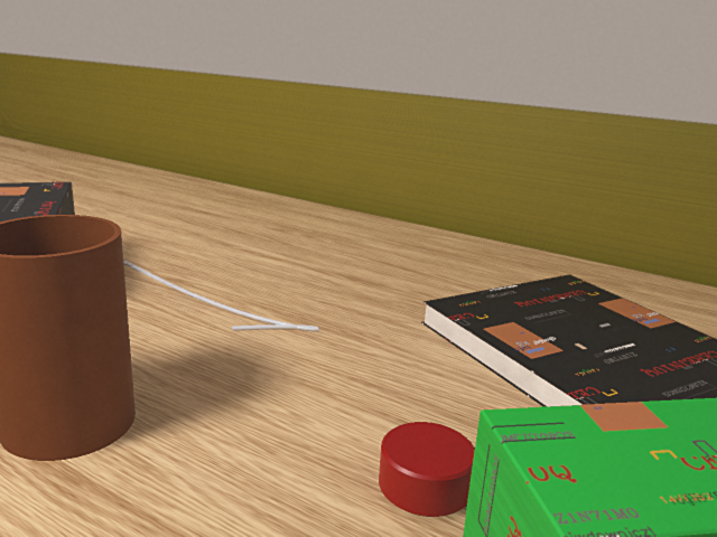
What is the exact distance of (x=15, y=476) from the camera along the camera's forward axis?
1.032 ft

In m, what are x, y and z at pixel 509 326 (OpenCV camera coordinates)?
(0.106, 0.041, 0.467)

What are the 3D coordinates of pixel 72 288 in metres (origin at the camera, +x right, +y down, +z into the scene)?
(-0.134, 0.009, 0.302)

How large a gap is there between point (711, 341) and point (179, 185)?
26.11 inches

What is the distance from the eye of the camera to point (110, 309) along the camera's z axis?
32.3cm

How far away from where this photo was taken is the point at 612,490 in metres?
0.210

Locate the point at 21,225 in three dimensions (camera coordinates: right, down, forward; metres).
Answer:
(-0.179, -0.023, 0.342)

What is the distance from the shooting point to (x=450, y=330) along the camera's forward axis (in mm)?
477

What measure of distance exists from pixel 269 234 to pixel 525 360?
0.356 m

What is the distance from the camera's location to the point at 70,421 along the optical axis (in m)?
0.322

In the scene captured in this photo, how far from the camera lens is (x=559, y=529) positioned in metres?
0.192

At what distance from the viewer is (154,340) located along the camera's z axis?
0.455 meters

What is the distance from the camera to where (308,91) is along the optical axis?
809 mm

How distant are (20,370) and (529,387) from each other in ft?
0.951

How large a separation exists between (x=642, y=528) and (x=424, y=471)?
0.120 metres

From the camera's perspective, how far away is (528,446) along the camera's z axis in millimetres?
229

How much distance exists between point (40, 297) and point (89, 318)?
25 mm
